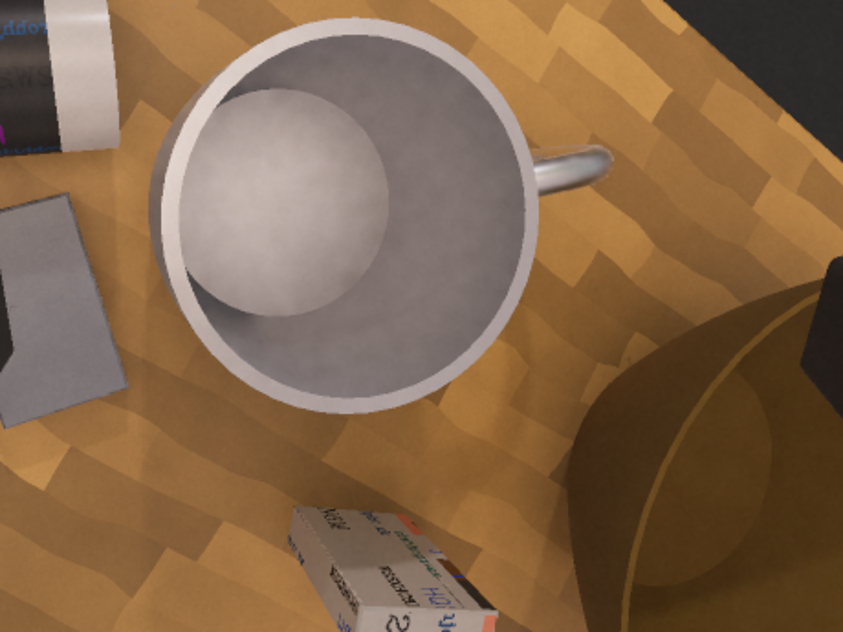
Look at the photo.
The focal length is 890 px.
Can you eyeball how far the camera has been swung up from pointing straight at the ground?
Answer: 24°
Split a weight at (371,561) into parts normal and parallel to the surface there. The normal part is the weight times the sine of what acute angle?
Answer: 0°
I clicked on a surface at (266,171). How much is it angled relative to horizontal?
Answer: 0°
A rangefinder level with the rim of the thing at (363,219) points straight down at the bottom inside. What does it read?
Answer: 8 centimetres
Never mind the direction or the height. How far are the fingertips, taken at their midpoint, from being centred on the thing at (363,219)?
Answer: 2 centimetres
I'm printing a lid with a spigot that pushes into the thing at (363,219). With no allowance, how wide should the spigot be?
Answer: 8 centimetres
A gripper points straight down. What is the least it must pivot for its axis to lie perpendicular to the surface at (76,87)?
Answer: 20°
